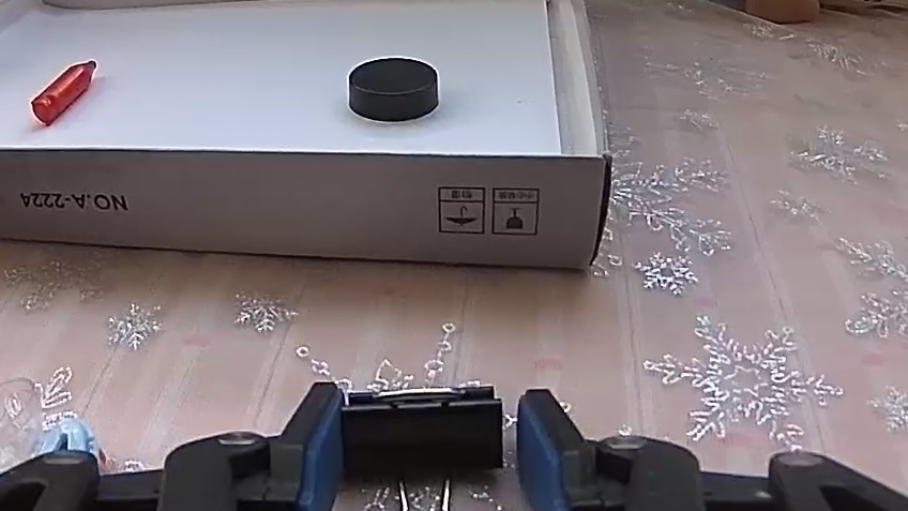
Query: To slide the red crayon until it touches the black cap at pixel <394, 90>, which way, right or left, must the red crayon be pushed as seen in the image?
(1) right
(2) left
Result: (1) right
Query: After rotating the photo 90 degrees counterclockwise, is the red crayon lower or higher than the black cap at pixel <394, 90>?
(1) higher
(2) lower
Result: (2) lower
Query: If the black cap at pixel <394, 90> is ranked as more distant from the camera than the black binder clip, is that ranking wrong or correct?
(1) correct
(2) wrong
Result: (1) correct
